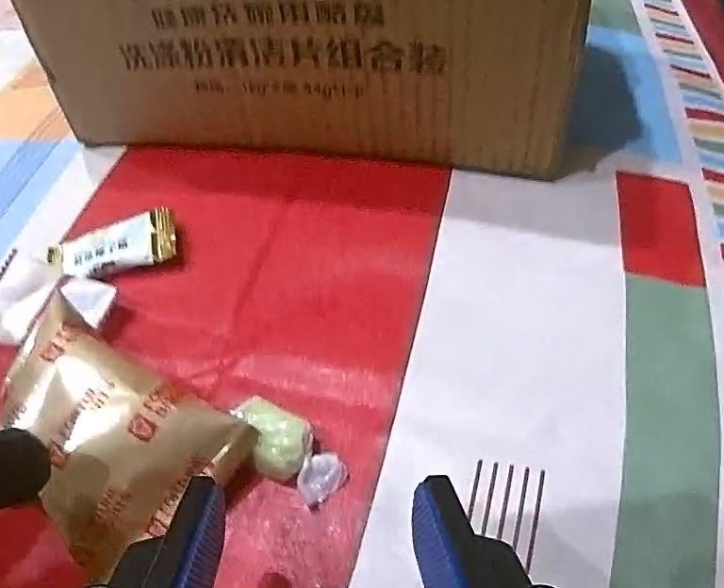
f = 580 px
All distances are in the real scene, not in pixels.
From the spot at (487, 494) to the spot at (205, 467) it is 79 mm.
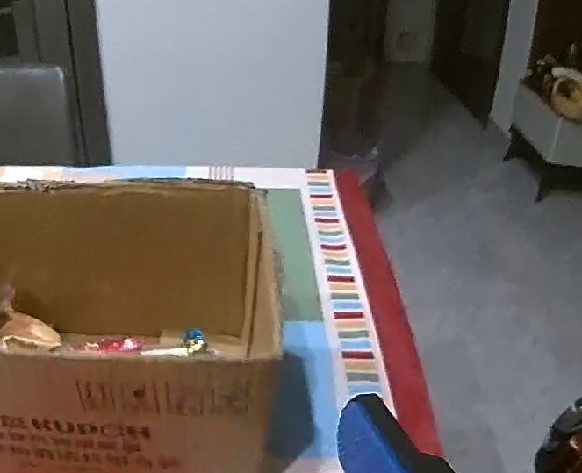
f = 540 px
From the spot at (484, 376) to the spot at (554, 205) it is 1113 mm.
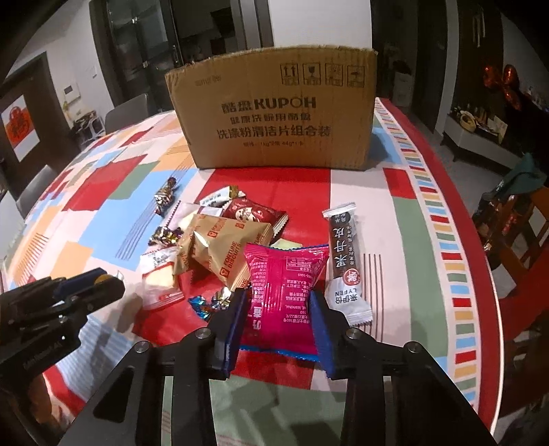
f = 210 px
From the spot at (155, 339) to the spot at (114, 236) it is 169 mm.
